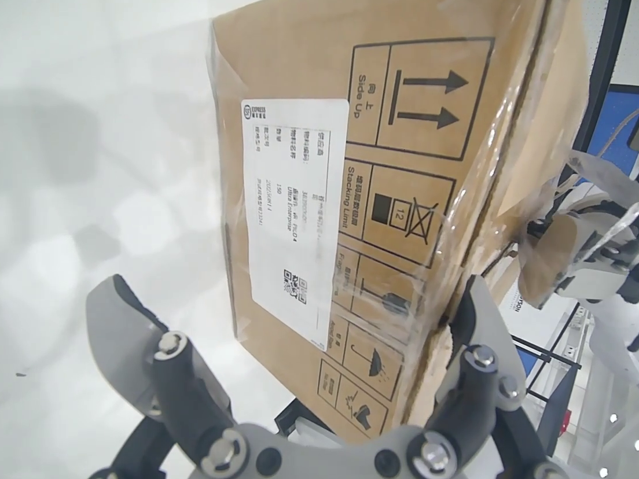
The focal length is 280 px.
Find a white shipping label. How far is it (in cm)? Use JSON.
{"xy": [293, 140], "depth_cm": 12.2}
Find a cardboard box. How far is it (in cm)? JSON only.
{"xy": [437, 76], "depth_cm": 7.8}
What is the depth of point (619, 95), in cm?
176.3
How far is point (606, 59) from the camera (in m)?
0.581
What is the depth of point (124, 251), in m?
0.150
